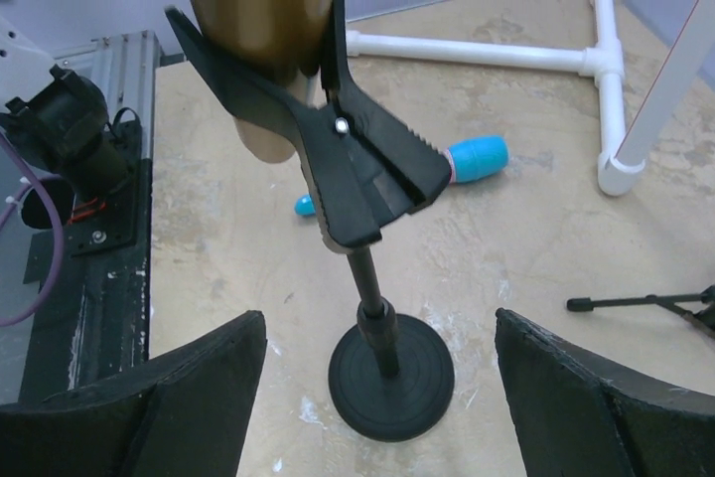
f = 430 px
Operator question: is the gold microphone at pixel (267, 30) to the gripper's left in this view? Yep.
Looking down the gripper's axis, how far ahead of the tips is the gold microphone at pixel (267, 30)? About 0.035 m along the axis.
